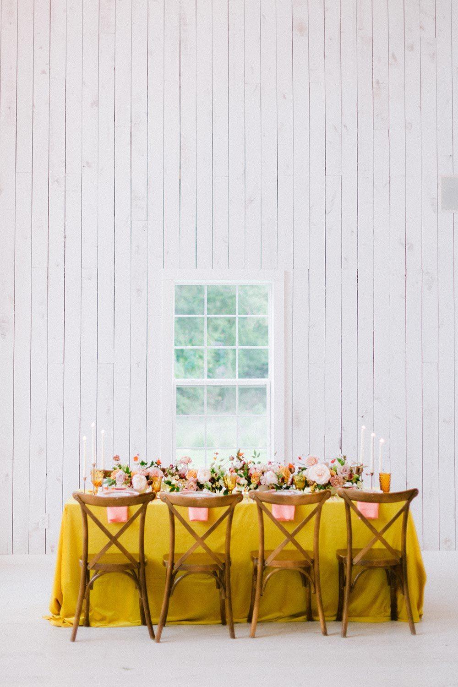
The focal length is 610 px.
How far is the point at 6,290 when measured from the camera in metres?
5.09

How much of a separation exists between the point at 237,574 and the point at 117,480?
3.09 ft

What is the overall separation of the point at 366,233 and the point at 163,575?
10.7 feet

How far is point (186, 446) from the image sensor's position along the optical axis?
5.21 m

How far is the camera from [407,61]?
534 centimetres

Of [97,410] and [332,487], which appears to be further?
[97,410]

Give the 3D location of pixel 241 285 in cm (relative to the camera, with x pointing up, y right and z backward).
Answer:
(51, 11, -530)

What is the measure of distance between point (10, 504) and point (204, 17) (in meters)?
4.41

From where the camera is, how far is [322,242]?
5254 mm

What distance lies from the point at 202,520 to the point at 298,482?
27.2 inches

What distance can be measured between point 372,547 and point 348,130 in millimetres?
3452

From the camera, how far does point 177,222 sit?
518 cm

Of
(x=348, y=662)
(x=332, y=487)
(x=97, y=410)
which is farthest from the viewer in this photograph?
(x=97, y=410)

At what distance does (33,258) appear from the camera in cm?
511

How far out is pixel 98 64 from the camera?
16.9ft

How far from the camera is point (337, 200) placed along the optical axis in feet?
17.3

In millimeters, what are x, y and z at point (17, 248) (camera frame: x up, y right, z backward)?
(792, -1766, -5098)

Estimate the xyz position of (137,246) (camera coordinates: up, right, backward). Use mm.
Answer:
(820, -770, -5152)

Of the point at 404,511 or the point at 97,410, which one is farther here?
the point at 97,410

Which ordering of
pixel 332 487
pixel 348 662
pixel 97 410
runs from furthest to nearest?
pixel 97 410
pixel 332 487
pixel 348 662

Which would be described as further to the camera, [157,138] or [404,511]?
[157,138]

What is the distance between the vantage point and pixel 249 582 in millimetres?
3746

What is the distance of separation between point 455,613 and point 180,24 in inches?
196
